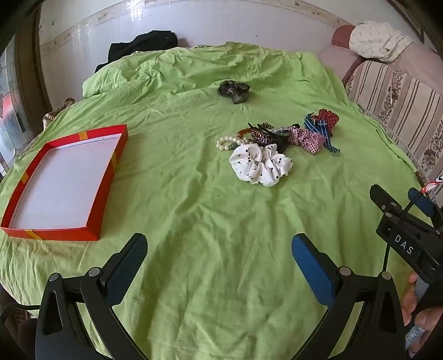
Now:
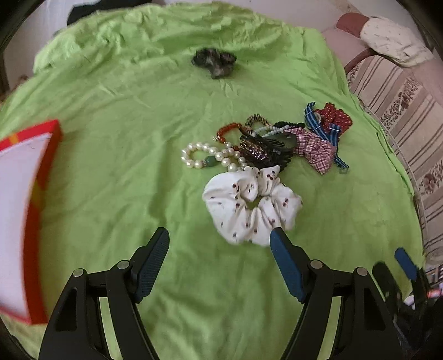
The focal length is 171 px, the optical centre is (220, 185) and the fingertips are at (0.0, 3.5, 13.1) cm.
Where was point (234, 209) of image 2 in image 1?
[247, 162]
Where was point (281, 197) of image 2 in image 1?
[277, 158]
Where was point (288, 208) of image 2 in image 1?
[281, 162]
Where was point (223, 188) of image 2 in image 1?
[241, 153]
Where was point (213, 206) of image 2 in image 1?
[235, 164]
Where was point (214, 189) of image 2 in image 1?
[235, 155]
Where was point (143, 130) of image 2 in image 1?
[189, 133]
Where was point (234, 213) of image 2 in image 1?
[247, 165]
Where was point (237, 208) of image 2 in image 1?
[249, 162]
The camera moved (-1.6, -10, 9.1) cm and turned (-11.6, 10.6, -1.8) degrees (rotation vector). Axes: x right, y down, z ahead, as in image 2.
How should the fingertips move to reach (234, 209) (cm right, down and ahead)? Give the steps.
Match in image 1: (247, 162)
Lens distortion: small
Without the rotation = (247, 162) rotated by (11.6, -10.6, 1.8) degrees = (217, 126)
Parallax in y = 126 - 209 = -83 px
Pixels from centre = 126 - 185 = -59 px
Depth = (focal length * move down - pixels from centre * move ahead) / parallax = (171 * (-10) - (-59) * 9.1) / (-83) = (-1710 - (-536.9)) / (-83) = -1173.1 / (-83) = 14.1 cm
Right of the camera = (x - centre x) * depth / focal length = (234 - 220) * 14.1 / 171 = 1.2 cm
Down from the camera = (y - centre y) * depth / focal length = (209 - 185) * 14.1 / 171 = 2.0 cm
From the fingertips = (right, down, depth) - fingertips = (1.2, 2.0, 14.1) - (0.0, 3.5, 13.1) = (1.2, -1.5, 1.0) cm
Would the fingertips close on that exact spot? maybe
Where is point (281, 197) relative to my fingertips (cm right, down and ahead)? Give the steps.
Match in image 1: (277, 158)
Lens distortion: small
Without the rotation = (277, 158) rotated by (11.6, -10.6, 1.8) degrees = (247, 124)
Parallax in y = 124 - 197 = -73 px
Pixels from centre = 124 - 185 = -61 px
Depth = (focal length * move down - pixels from centre * move ahead) / parallax = (171 * (-10) - (-61) * 9.1) / (-73) = (-1710 - (-555.1)) / (-73) = -1154.9 / (-73) = 15.8 cm
Right of the camera: about 6.0 cm
Down from the camera: about 1.2 cm
From the fingertips = (right, down, depth) - fingertips = (6.0, 1.2, 15.8) - (0.0, 3.5, 13.1) = (6.0, -2.3, 2.7) cm
Would the fingertips close on that exact spot? no
